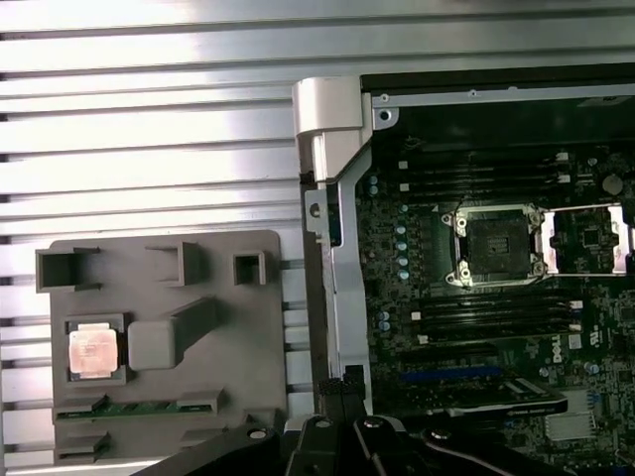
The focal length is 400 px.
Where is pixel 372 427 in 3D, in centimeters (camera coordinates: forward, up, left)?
(11.1, -5.3, -1.6)

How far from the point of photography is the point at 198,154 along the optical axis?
0.383m

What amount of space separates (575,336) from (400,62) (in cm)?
31.3

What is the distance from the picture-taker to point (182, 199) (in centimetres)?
38.2

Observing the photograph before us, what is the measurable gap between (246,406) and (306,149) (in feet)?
0.828

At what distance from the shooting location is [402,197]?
360 millimetres

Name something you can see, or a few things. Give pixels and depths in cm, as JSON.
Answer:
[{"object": "socket", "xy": [496, 245], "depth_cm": 36.5}, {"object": "cpu", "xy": [92, 349], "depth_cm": 35.4}]

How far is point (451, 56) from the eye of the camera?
15.38 inches

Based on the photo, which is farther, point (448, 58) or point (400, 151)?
point (448, 58)

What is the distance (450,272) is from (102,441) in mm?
356

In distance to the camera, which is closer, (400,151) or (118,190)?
(400,151)

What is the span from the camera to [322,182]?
0.747ft

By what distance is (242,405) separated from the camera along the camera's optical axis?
0.370 metres

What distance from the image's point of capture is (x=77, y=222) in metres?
0.379

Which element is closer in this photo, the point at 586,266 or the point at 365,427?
the point at 365,427

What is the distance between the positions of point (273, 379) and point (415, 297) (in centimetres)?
15.4

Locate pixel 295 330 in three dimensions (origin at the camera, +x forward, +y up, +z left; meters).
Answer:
(0.380, -0.085, 0.020)

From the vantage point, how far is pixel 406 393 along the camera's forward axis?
1.061ft
